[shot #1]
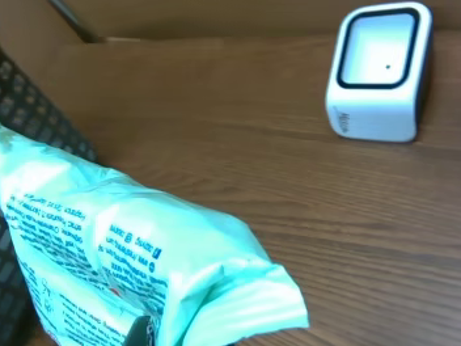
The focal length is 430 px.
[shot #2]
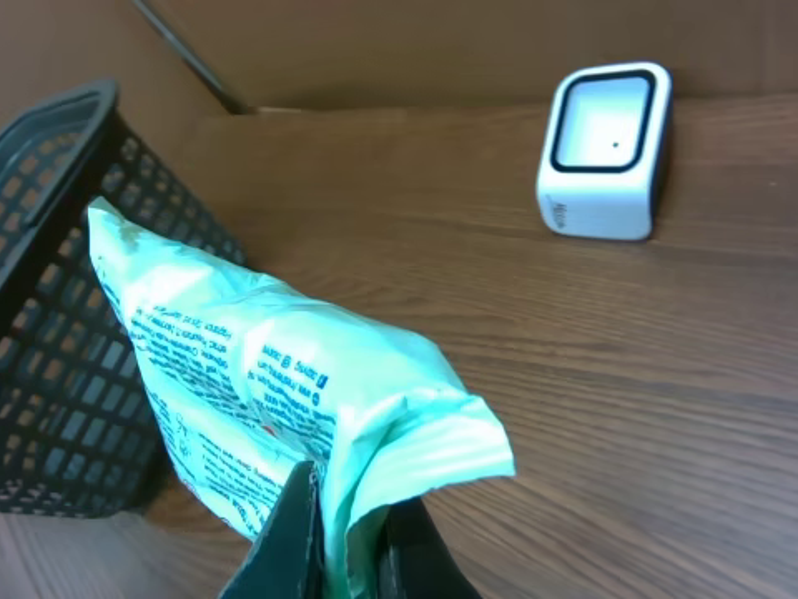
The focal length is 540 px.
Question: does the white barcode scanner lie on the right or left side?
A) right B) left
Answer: A)

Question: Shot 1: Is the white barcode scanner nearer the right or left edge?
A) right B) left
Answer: A)

